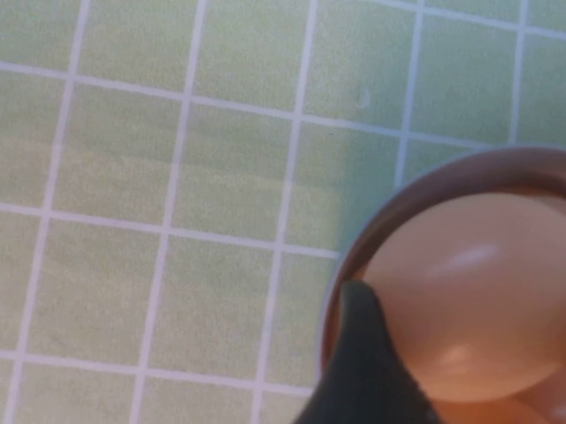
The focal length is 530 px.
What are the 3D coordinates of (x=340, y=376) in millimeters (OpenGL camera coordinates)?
(9, -23, -76)

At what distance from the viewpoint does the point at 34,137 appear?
185 mm

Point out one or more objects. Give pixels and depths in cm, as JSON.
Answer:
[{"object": "egg", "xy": [465, 296], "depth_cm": 10.7}]

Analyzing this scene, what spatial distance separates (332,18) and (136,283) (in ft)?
0.392

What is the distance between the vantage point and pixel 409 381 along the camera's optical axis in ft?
0.246

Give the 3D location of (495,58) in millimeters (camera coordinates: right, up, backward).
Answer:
(83, 60, -203)

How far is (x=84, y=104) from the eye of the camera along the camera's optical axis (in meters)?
0.188

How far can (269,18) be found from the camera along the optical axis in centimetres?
19.7

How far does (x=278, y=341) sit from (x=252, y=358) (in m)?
0.010

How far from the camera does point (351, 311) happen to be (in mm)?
99

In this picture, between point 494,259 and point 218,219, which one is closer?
point 494,259

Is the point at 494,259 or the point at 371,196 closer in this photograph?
the point at 494,259

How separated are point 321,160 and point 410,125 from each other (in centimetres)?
3.6

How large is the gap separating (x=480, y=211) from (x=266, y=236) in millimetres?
88

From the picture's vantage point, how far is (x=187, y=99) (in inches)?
7.53

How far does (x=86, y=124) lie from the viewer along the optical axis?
187 mm

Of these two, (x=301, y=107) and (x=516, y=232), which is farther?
(x=301, y=107)

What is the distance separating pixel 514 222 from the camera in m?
0.112
